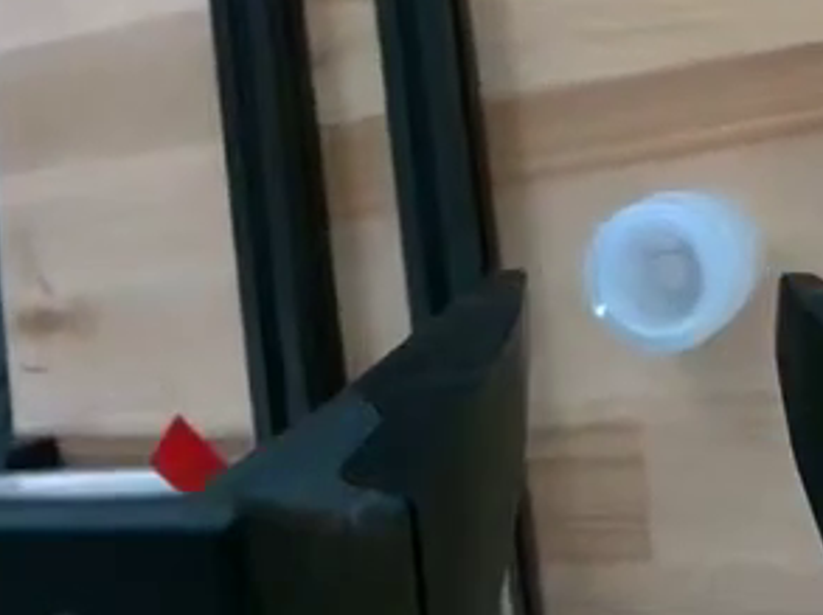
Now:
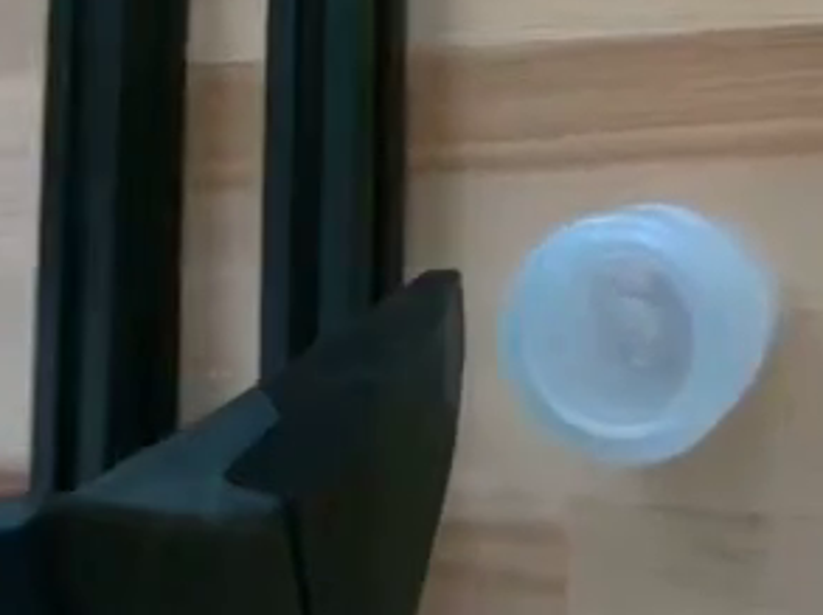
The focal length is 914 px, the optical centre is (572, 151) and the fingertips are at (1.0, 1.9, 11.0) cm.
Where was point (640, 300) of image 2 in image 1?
[669, 254]
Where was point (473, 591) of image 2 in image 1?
[572, 475]
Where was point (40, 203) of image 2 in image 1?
[234, 238]
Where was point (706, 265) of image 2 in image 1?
[710, 230]
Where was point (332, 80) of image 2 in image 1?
[437, 128]
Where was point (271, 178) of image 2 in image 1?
[402, 201]
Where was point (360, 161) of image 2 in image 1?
[466, 183]
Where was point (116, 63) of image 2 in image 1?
[276, 132]
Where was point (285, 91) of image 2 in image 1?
[404, 136]
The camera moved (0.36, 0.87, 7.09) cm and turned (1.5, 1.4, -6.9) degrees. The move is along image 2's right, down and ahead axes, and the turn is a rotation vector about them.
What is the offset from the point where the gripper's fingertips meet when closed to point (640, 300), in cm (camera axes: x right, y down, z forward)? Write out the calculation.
In image 1: (669, 254)
Lens distortion: small
With the camera's turn undone = (669, 254) rotated by (-1.5, -1.4, 6.9) degrees = (632, 288)
Disparity in y = 288 - 300 = -12 px
Pixels from centre = 288 - 151 = 137 px
Depth = (focal length * move down - pixels from centre * move ahead) / disparity = (914 * 0.87 - 137 * 7.09) / (-12) = (795.18 - 971.33) / (-12) = -176.15 / (-12) = 14.7 cm
Right of the camera = (x - centre x) * depth / focal length = (640 - 572) * 14.7 / 914 = 1.1 cm
Down from the camera = (y - centre y) * depth / focal length = (300 - 151) * 14.7 / 914 = 2.4 cm
Offset = (right, down, depth) - fingertips = (1.1, 2.4, 14.7) - (1.0, 1.9, 11.0) = (0.1, 0.5, 3.7) cm
Between the fingers? no
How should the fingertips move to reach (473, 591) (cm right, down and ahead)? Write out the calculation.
In image 1: (572, 475)
Lens distortion: small
With the camera's turn undone = (572, 475) rotated by (-1.5, -1.4, 6.9) degrees = (509, 499)
Disparity in y = 499 - 591 = -92 px
Pixels from centre = 499 - 151 = 348 px
Depth = (focal length * move down - pixels from centre * move ahead) / disparity = (914 * 0.87 - 348 * 7.09) / (-92) = (795.18 - 2467.32) / (-92) = -1672.14 / (-92) = 18.2 cm
Right of the camera = (x - centre x) * depth / focal length = (473 - 572) * 18.2 / 914 = -2.0 cm
Down from the camera = (y - centre y) * depth / focal length = (591 - 151) * 18.2 / 914 = 8.8 cm
Offset = (right, down, depth) - fingertips = (-2.0, 8.8, 18.2) - (1.0, 1.9, 11.0) = (-3.0, 6.9, 7.2) cm
Between the fingers? no
